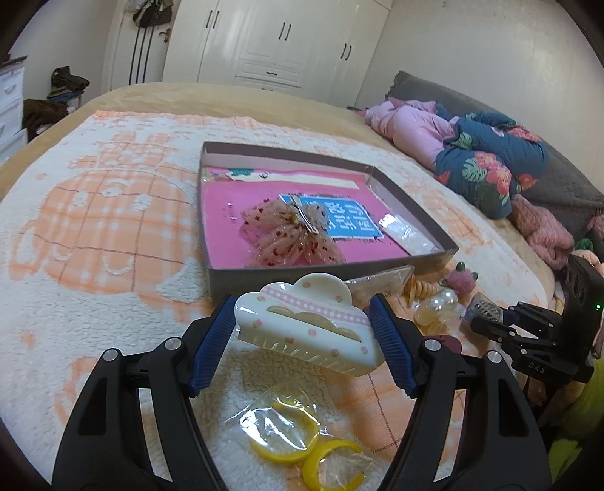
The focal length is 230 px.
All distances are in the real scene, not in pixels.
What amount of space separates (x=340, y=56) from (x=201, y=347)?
310.3cm

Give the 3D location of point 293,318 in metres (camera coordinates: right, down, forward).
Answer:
(-0.004, 0.036, 0.103)

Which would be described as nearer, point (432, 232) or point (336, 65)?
point (432, 232)

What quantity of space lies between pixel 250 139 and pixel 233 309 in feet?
1.295

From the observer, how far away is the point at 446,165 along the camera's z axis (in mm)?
700

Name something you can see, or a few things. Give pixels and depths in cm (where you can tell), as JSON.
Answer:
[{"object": "clear packet", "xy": [405, 233]}, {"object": "beige tulle bow clip", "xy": [291, 235], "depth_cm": 19.8}, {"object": "brown box", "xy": [214, 211], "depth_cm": 22.8}]

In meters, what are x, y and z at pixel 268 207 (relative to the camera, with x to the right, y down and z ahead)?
(-0.030, -0.031, 0.214)

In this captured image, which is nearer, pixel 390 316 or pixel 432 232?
pixel 390 316

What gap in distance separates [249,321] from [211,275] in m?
0.049

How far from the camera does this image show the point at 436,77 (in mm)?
1540

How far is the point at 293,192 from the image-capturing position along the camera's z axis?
308 millimetres

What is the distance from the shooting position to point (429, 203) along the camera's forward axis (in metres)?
0.459

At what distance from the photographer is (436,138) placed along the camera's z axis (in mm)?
801

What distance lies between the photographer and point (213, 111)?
532 millimetres

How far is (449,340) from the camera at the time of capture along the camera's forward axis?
6.35 inches

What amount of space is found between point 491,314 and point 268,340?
0.752ft

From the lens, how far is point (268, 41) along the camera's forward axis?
1.796m

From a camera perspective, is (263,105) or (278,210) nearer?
(278,210)
